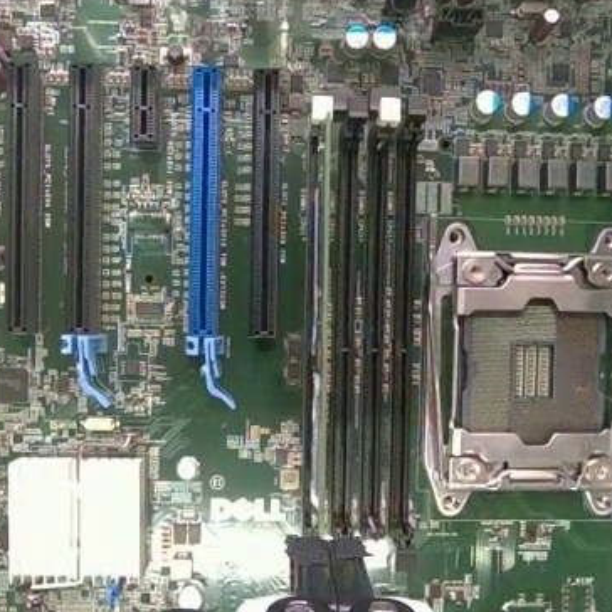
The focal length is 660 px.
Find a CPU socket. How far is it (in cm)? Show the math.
Position in the image: (533, 385)
Opposite edges: (538, 254), (538, 490)
Apparent size = 490 - 254 = 236 px
Physical size ≈ 8.4 cm
Distance from the camera = focal length × physical size / apparent size = 660 × 8.4 / 236 = 23.5 cm
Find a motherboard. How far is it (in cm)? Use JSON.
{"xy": [328, 239], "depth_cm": 21.3}
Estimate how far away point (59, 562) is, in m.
0.224
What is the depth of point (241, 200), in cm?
23.2
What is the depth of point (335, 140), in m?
0.231
